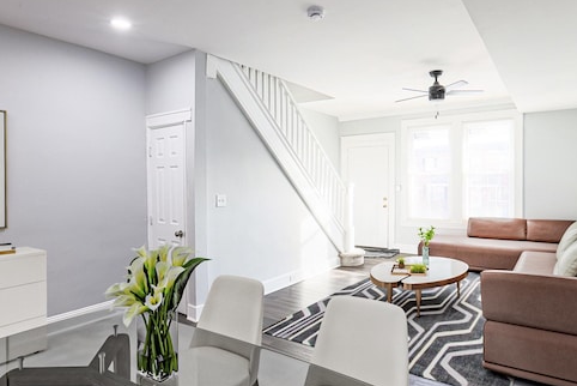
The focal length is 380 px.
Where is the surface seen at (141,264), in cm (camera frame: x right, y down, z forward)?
(-52, 25, 140)

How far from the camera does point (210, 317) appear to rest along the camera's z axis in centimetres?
203

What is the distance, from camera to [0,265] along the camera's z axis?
2.83m

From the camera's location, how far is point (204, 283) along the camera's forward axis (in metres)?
3.73

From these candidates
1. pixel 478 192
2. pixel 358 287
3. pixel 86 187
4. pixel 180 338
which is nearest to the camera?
pixel 180 338

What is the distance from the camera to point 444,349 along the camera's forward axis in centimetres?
283

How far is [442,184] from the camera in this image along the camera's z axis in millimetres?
6357

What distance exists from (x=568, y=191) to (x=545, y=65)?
289 cm

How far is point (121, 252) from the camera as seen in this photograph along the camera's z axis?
3961mm

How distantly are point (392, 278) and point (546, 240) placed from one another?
3.09 metres

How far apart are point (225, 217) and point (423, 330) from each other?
2.17m

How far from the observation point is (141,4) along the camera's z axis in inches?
108

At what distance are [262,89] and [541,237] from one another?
4337 mm

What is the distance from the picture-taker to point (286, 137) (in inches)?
186

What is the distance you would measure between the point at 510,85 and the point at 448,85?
0.73 meters

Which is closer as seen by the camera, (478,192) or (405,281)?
(405,281)

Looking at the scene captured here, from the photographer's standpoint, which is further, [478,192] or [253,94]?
[478,192]

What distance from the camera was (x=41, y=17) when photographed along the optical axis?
120 inches

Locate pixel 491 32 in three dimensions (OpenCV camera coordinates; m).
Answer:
(1.43, -1.12, 2.59)

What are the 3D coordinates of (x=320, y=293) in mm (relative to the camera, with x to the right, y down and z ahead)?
(378, 1166, 4427)

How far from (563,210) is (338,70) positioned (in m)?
4.00

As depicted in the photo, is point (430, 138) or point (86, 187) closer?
point (86, 187)

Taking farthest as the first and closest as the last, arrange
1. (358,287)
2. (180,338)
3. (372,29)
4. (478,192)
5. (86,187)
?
(478,192) > (358,287) > (86,187) > (372,29) > (180,338)
